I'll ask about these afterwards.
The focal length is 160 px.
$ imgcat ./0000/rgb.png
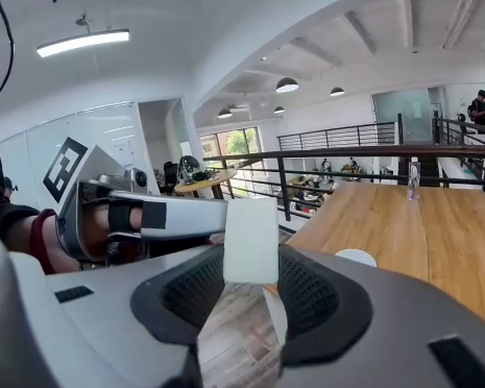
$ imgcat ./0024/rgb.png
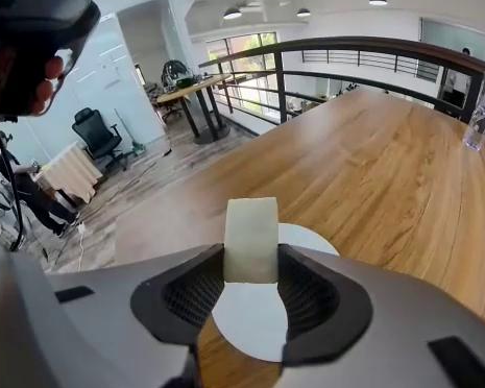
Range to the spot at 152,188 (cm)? 161 cm from the camera.
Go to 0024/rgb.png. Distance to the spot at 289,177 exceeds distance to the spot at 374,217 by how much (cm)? Estimated 9 cm.
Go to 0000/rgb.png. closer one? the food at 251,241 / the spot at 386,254 Going with the food at 251,241.
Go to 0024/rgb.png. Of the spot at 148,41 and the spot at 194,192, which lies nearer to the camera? Pretty sure it's the spot at 194,192.
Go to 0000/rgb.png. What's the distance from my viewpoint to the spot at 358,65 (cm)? That's 363 cm.
